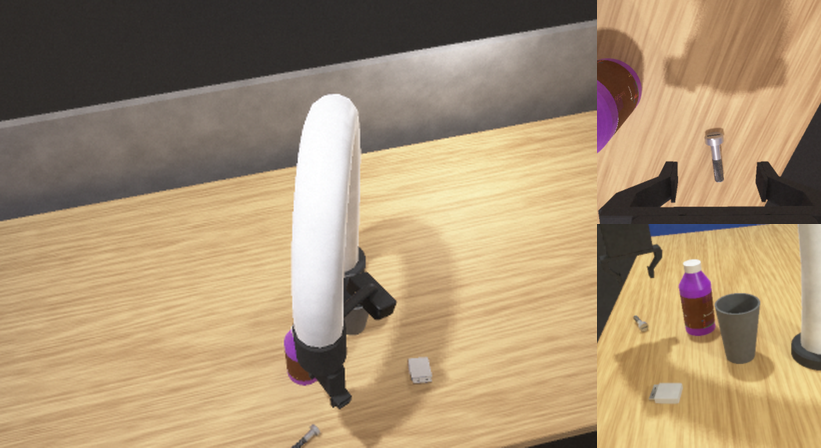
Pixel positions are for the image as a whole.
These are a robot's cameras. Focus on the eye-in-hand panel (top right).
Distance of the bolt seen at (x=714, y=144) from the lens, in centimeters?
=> 25.5
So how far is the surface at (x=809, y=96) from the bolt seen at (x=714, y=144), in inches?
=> 4.2
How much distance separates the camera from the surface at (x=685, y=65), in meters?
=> 0.251
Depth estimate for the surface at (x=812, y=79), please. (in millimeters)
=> 259
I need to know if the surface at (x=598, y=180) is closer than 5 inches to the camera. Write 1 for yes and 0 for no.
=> 0
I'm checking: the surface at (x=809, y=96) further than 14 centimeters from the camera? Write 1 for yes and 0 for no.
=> 1
